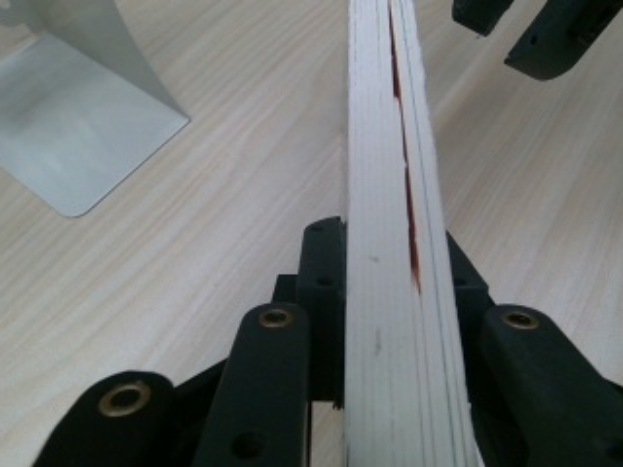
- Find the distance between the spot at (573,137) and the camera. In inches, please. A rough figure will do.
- 9 in.
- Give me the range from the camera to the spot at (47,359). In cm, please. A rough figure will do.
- 19 cm.
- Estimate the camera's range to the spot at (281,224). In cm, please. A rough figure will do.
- 21 cm.
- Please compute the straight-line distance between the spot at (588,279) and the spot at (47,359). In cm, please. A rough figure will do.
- 25 cm.
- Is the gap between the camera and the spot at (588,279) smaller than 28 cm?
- Yes.
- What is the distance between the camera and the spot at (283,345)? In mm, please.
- 68 mm.
